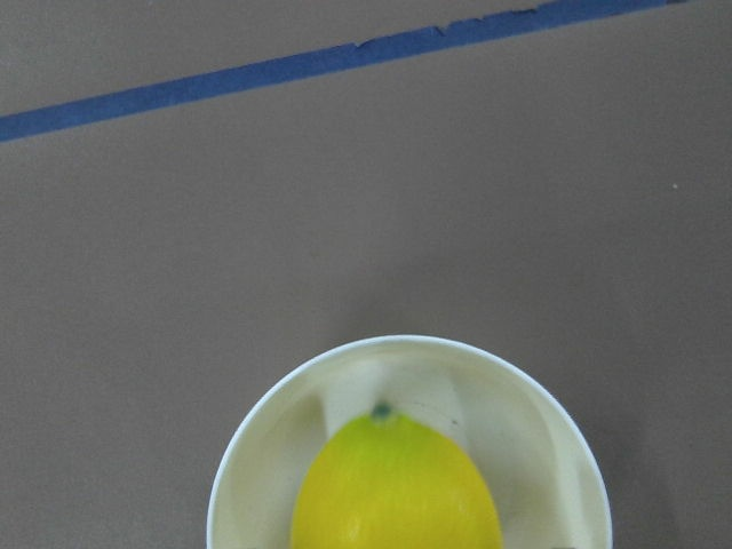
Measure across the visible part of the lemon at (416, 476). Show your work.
True size: about 5.7 cm
Opposite edges: (305, 476), (480, 476)
Size in pixels = 480 - 305 = 175 px
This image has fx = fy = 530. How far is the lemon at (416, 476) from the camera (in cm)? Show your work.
Distance = focal length * true size / size in pixels = 530 * 5.7 / 175 = 17.3 cm
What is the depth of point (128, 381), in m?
0.209
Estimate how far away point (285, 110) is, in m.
0.206
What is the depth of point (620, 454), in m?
0.200
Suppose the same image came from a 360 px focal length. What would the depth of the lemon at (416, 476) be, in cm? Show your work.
Distance = focal length * true size / size in pixels = 360 * 5.7 / 175 = 11.7 cm
